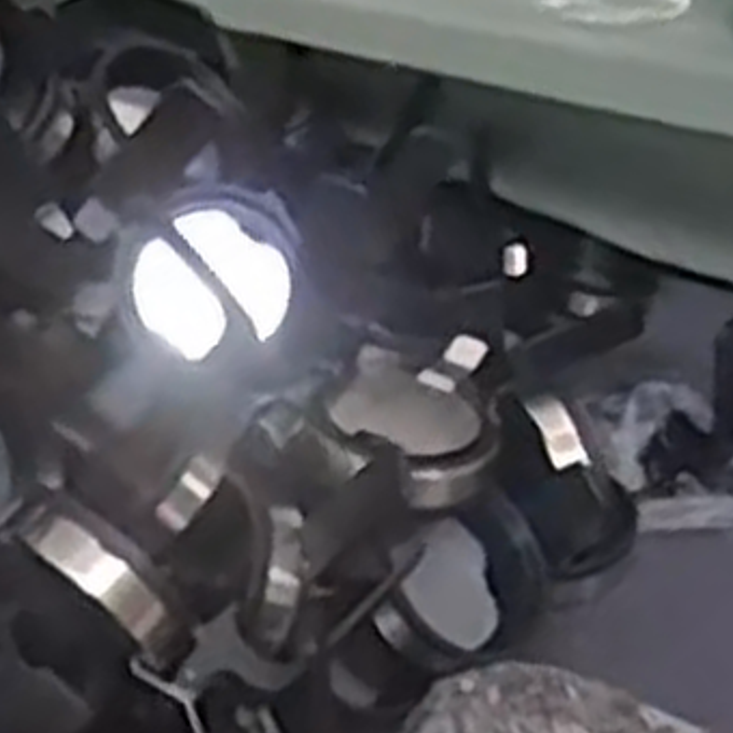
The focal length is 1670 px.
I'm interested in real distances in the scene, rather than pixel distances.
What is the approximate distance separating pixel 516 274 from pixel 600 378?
2.44 inches

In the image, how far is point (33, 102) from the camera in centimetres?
63.6

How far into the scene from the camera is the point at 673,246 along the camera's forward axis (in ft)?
2.767

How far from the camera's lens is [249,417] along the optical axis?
2.028 feet

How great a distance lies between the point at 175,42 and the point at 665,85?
191mm

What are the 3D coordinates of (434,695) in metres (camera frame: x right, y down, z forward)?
(0.024, 0.111, 0.575)

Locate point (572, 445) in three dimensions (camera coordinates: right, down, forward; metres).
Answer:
(0.077, 0.029, 0.620)

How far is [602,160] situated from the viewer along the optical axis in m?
0.834

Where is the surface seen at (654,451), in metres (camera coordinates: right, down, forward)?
(0.120, 0.036, 0.690)

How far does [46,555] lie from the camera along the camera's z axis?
1.661ft

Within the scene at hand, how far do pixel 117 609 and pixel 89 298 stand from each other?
159 mm

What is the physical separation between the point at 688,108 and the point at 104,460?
0.262m

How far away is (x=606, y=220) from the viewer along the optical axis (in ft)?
2.806

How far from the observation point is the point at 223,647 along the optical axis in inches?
20.68

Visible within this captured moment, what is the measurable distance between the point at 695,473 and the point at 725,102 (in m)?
0.155

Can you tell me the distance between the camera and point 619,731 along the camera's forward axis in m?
0.558

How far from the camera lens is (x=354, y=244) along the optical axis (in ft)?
2.277

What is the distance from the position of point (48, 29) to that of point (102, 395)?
13.8 cm
